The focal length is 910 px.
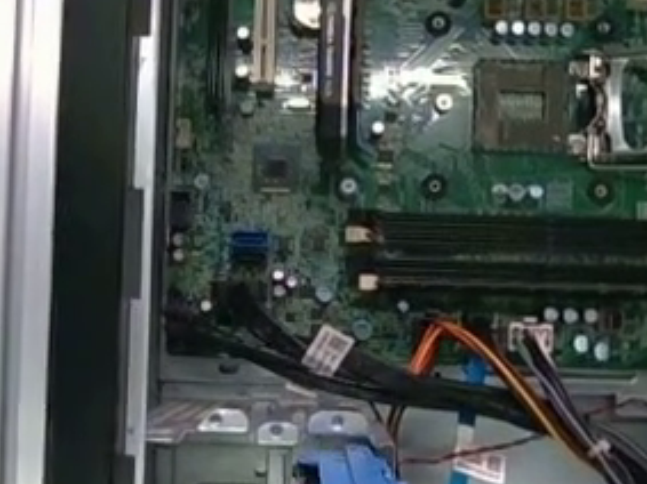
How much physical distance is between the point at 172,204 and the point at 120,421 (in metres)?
0.168

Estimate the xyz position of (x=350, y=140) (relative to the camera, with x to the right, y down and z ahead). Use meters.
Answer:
(0.012, -0.045, 0.411)

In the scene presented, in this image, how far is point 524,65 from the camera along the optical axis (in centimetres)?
41.8

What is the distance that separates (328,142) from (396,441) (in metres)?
0.121

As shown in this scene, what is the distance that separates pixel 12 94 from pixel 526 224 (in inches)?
9.85

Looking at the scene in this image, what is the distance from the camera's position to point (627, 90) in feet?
1.371

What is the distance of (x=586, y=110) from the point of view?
0.417 metres

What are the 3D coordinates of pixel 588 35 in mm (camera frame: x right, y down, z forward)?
(120, -93, 421)

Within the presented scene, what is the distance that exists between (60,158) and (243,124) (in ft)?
0.551

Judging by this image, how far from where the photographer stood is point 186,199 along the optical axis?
0.406m

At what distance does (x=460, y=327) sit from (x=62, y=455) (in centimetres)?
18.3

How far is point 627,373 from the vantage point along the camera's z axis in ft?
1.356

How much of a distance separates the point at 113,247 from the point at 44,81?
0.215 m

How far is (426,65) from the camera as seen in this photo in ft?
1.377

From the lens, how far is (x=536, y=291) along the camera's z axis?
1.310 feet

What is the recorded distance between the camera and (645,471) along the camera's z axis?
34.4 cm

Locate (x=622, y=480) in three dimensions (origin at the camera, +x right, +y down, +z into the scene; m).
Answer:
(0.114, 0.092, 0.343)

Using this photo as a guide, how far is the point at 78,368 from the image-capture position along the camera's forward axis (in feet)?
0.818
